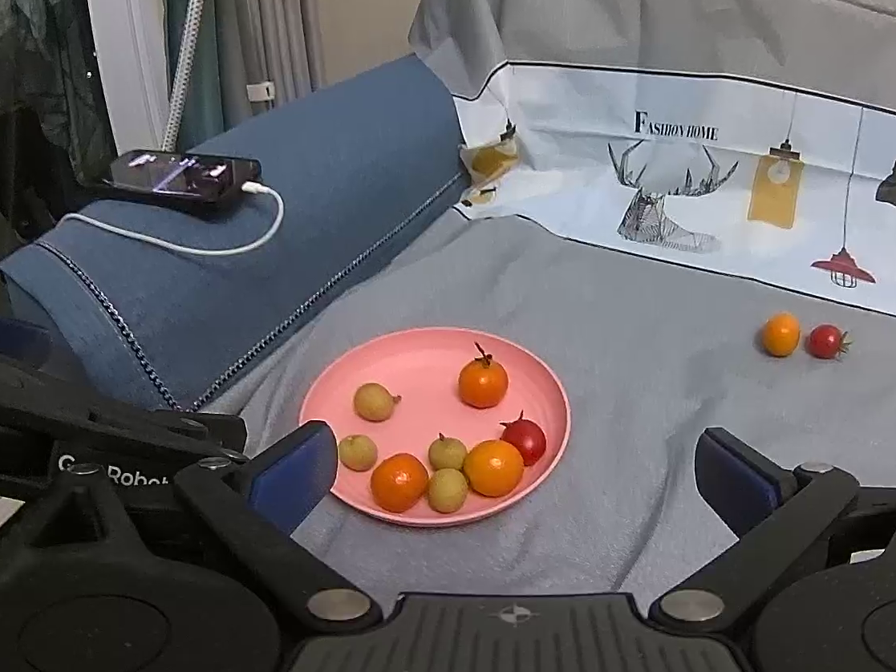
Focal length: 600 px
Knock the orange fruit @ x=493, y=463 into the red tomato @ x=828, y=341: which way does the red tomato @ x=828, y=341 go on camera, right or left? Right.
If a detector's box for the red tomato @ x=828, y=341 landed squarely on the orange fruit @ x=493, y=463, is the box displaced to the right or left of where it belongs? Left.
